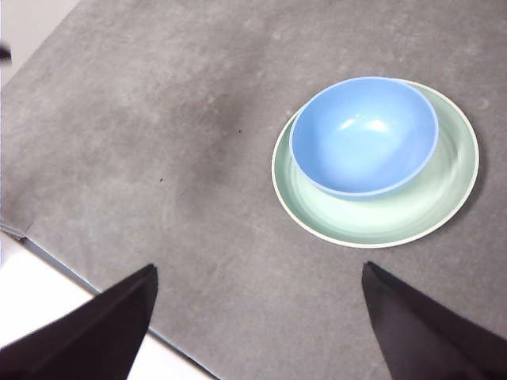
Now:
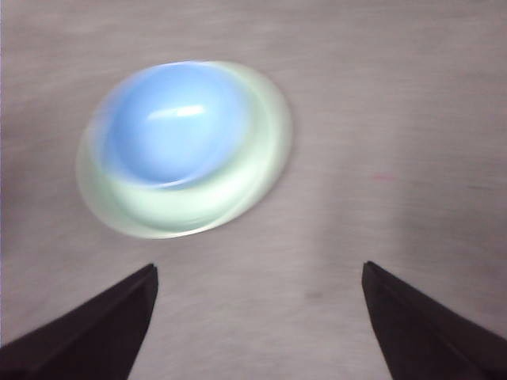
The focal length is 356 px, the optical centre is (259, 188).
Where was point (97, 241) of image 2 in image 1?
[272, 227]
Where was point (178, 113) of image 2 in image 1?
[370, 123]
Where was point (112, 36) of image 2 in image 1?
[319, 42]
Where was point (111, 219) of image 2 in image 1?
[288, 211]
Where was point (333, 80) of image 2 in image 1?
out of view
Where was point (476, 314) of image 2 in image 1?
out of view
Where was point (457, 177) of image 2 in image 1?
out of view
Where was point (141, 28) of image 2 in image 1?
[348, 37]
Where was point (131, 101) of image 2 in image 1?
[331, 106]
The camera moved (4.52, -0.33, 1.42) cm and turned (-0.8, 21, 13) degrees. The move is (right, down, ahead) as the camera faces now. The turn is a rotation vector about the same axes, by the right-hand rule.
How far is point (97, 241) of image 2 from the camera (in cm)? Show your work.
Same point in image 1: (272, 227)
Lens distortion: small
Corrected for the turn = (272, 227) rotated by (0.8, -21, -13) degrees = (147, 235)
Disparity in x = 147 − 97 = 50 px
Pixels from centre = 147 − 259 = -112 px
Depth = (focal length × move right − pixels from centre × move ahead) / disparity = (356 × 4.52 − (-112) × 1.42) / 50 = (1609.12 − (-159.04)) / 50 = 1768.16 / 50 = 35.4 cm
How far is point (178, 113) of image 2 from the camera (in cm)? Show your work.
Same point in image 1: (370, 123)
Lens distortion: small
Corrected for the turn = (370, 123) rotated by (0.8, -21, -13) degrees = (220, 112)
Disparity in x = 220 − 178 = 42 px
Pixels from centre = 220 − 259 = -39 px
Depth = (focal length × move right − pixels from centre × move ahead) / disparity = (356 × 4.52 − (-39) × 1.42) / 42 = (1609.12 − (-55.38)) / 42 = 1664.5 / 42 = 39.6 cm
